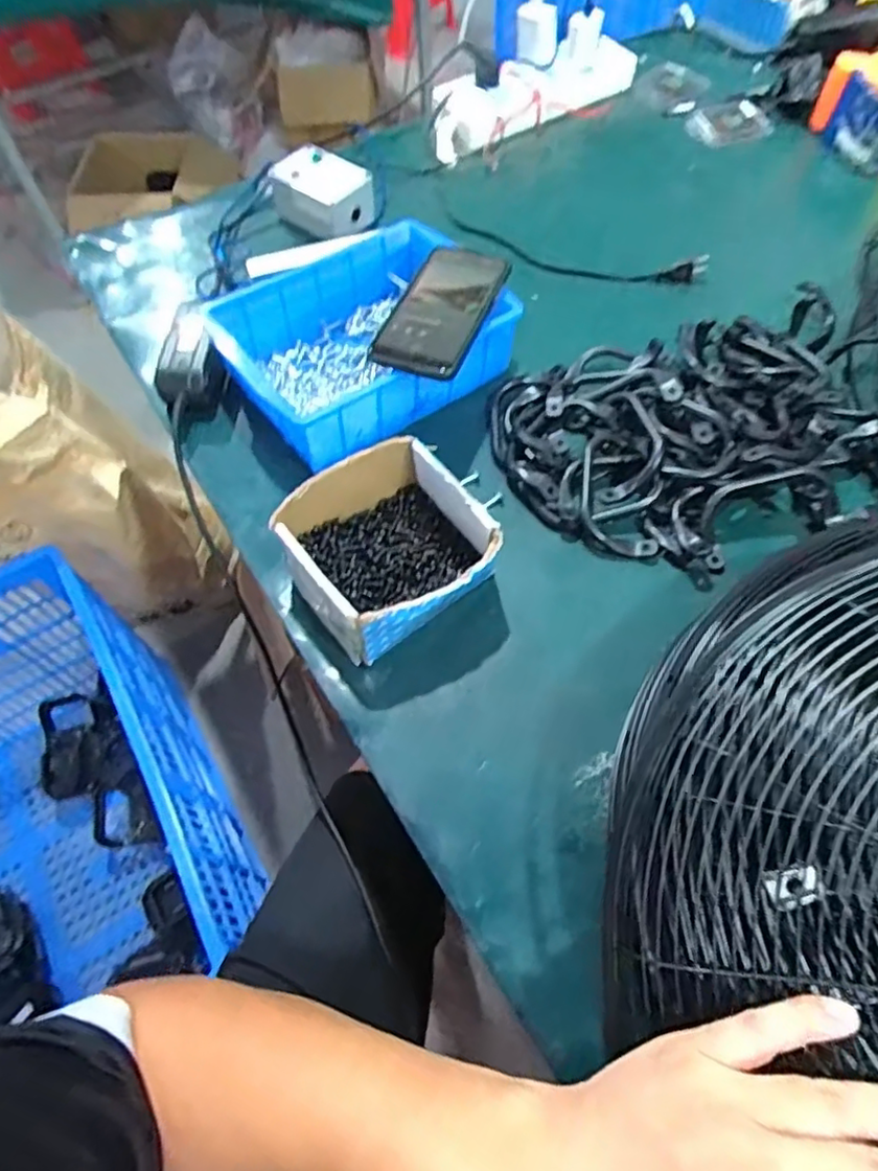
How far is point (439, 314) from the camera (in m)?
0.56
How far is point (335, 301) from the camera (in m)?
0.58
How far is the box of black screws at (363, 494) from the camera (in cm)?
48.5
